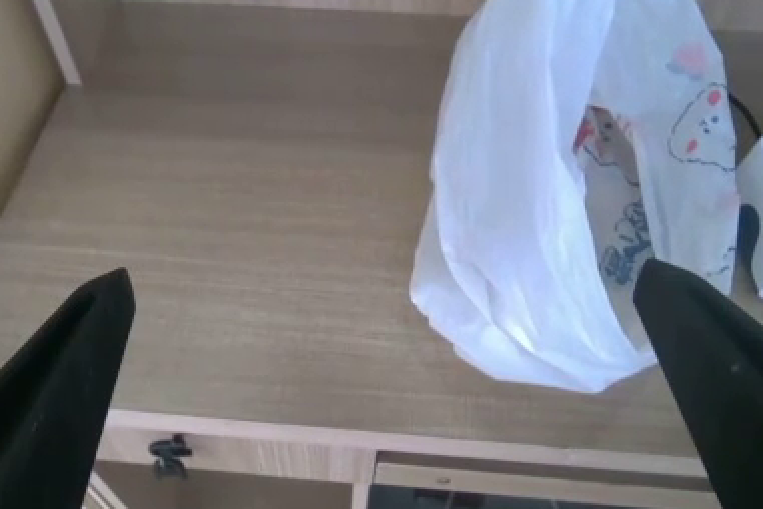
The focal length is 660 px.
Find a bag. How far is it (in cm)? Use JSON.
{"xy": [541, 139], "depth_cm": 35.1}
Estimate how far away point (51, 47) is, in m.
0.59
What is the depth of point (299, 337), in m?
0.46
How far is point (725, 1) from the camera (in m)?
0.63
